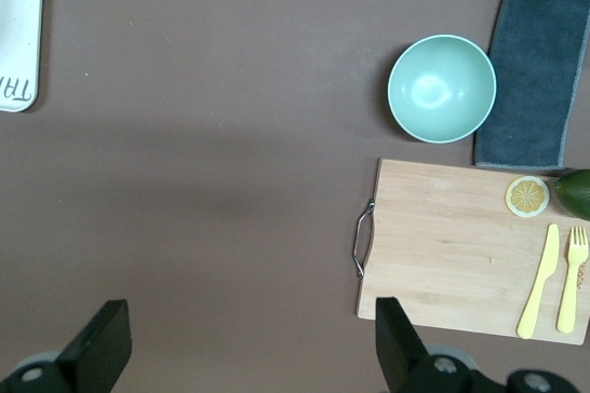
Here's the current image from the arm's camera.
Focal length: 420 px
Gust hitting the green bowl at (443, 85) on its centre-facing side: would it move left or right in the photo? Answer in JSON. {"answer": "right"}
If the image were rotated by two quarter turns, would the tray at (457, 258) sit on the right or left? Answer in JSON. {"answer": "left"}
